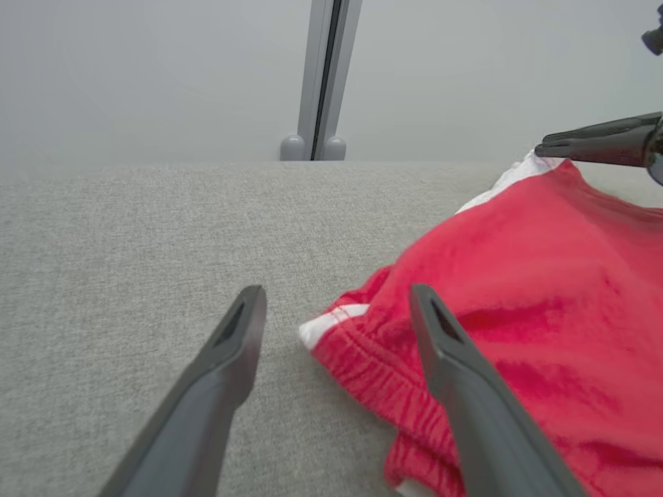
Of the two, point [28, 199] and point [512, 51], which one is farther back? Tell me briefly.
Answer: Point [512, 51] lies farther out.
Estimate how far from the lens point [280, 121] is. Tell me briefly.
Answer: Roughly 579 millimetres from the viewpoint.
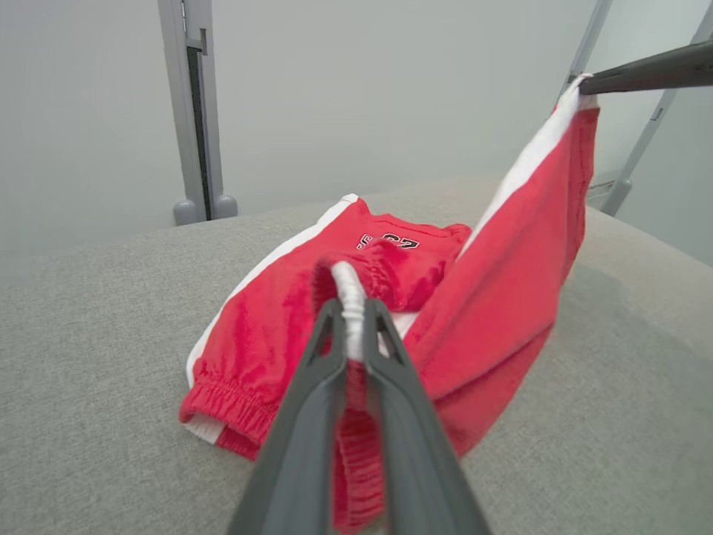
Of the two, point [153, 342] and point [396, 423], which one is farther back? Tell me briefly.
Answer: Point [153, 342] lies farther out.
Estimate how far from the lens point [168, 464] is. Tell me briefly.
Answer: Roughly 170 millimetres from the viewpoint.
